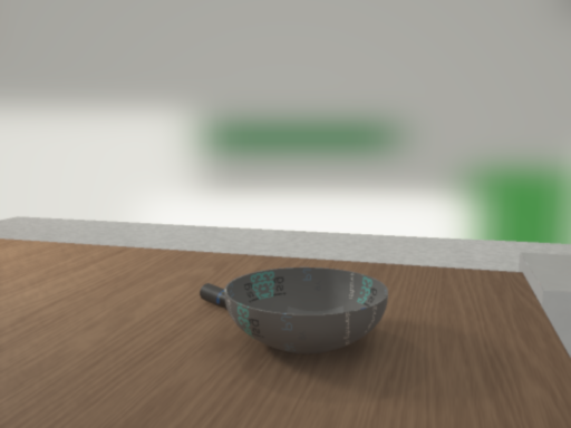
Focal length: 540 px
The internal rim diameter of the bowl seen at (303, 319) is 15 centimeters.
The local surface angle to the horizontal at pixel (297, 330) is 75 deg.
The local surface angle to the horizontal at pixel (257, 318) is 84 deg.
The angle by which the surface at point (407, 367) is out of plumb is 90 deg.
